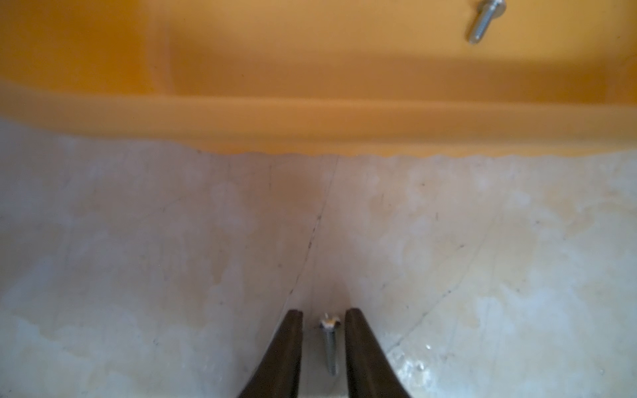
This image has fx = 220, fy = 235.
Query: Depth of the desktop at x=138, y=258 from the viewer in inches? Just the number.
Result: 3.9
Query: Please tell me the depth of the surface at x=579, y=266 as seen from the camera. Use inches. Just the number.
Result: 4.2
Query: Find the distance between the surface at x=414, y=366 and the camera. Use inches. Just the number.
Result: 3.9
Query: What depth does the camera see the surface at x=282, y=60 at in inches? Just the number.
Result: 4.0
Query: Can you tell how far the surface at x=457, y=221 is from the camera in inches? Just the number.
Result: 4.1
Query: How distant is the desktop at x=138, y=258 from the surface at x=282, y=60 in inches? Just the number.
Result: 4.1
Query: What is the true 3D distance from the surface at x=414, y=366 to the surface at x=579, y=266 in inches? Just the number.
Result: 3.6
Query: The surface at x=199, y=305: less than 8.7 in from camera?
Result: yes
